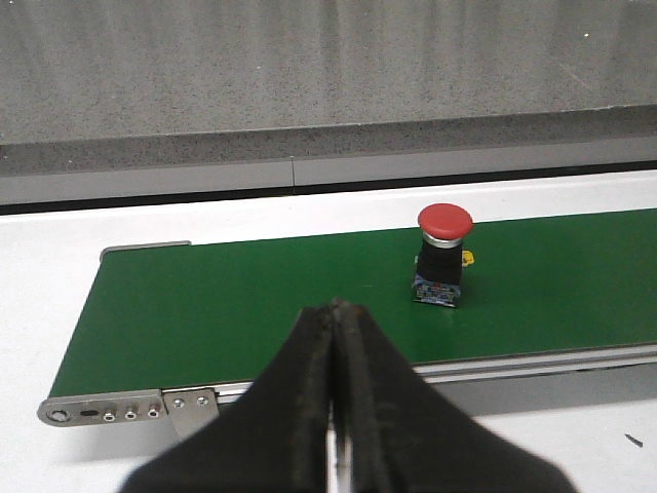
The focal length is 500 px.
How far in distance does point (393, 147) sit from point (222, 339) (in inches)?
13.10

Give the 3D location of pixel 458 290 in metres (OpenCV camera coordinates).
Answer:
(0.099, 0.049, 0.388)

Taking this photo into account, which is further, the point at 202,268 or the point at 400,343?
the point at 202,268

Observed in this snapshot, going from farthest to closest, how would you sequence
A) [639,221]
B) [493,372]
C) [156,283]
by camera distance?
[639,221] → [156,283] → [493,372]

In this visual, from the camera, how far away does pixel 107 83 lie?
0.68 m

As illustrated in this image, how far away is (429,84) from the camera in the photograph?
0.66 meters

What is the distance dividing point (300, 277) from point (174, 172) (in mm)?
268

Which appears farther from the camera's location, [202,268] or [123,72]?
[123,72]

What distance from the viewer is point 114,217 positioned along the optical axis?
608 millimetres

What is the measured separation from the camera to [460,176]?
0.65 m

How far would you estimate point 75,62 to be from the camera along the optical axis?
29.31 inches

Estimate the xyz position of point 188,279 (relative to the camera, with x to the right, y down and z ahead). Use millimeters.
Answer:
(-117, 45, 422)

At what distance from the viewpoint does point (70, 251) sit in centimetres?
55.8

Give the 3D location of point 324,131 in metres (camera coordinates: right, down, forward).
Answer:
(-0.005, -0.108, 0.584)

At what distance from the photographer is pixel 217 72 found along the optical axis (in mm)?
709

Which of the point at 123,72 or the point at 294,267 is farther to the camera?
the point at 123,72

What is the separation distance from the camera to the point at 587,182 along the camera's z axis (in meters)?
0.64

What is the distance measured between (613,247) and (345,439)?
417mm

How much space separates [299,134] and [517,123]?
257 mm

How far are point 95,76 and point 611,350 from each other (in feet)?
2.26

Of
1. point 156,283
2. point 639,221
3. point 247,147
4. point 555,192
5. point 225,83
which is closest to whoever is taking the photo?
point 156,283

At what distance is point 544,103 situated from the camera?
2.000 feet

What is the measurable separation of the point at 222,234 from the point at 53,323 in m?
0.19
